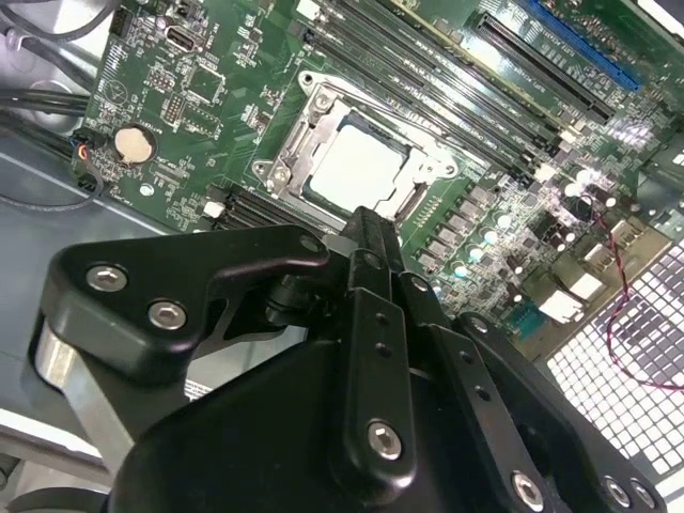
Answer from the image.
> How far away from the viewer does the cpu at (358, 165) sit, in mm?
Approx. 238 millimeters
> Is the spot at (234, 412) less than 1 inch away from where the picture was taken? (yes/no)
No
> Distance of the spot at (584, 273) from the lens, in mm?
Approx. 251 millimeters
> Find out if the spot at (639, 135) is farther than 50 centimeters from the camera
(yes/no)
No
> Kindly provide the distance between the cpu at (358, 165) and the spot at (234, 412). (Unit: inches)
Approx. 7.5 inches
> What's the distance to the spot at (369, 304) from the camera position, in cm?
Approx. 9.6 centimeters
